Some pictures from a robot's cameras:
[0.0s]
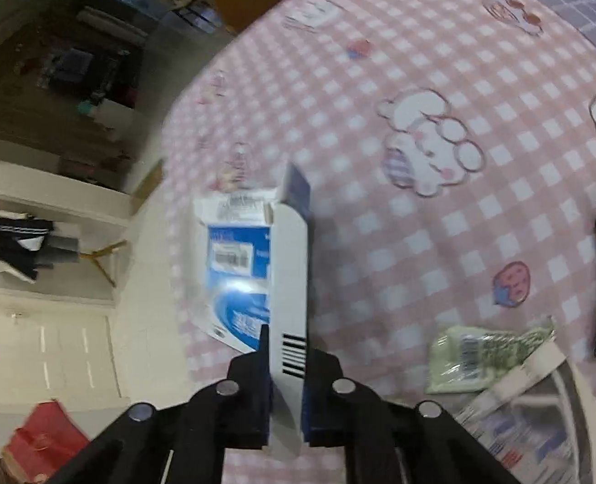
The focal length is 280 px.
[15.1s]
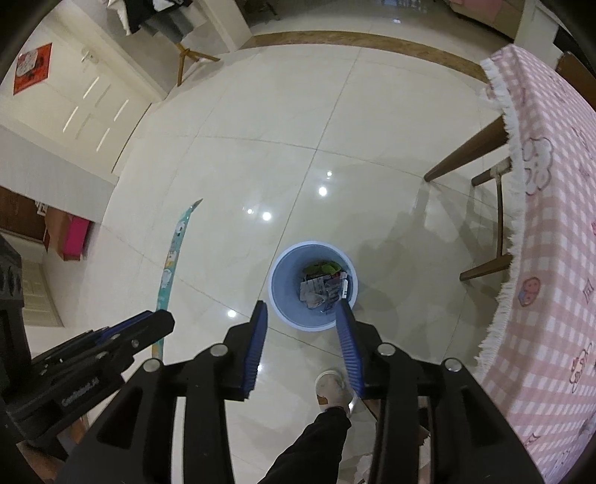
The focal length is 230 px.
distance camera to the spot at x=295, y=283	791 millimetres
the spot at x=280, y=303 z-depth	641 millimetres
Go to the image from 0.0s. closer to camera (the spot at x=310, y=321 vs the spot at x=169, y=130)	The spot at x=310, y=321
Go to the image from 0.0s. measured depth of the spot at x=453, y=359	126 millimetres
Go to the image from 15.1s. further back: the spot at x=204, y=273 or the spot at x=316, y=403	The spot at x=204, y=273
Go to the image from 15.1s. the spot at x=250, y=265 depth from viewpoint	923 millimetres
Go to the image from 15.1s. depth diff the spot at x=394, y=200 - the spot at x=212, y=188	-212 millimetres
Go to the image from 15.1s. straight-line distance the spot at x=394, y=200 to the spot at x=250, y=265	638 millimetres
